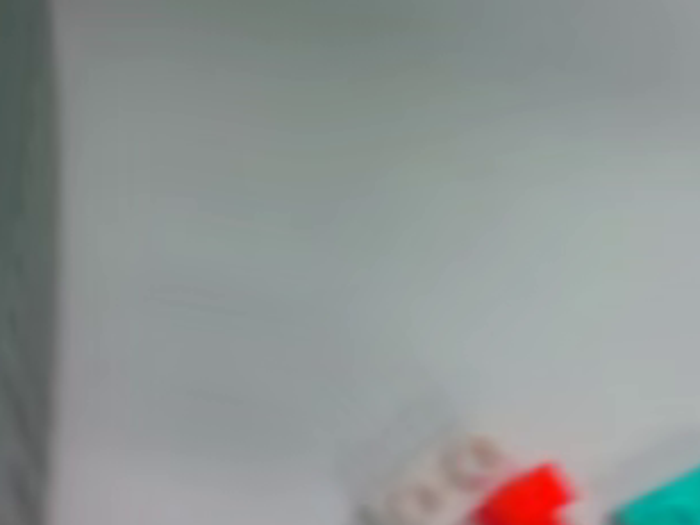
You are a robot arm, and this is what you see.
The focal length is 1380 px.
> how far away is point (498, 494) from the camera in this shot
278 millimeters
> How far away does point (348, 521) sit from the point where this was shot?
284 millimeters
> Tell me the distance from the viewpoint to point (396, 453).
290 millimeters
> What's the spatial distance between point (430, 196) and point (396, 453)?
60 millimeters
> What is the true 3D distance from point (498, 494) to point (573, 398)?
33 millimeters
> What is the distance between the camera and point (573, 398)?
299 millimeters
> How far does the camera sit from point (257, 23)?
325 millimeters
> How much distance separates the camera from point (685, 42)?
337 millimeters
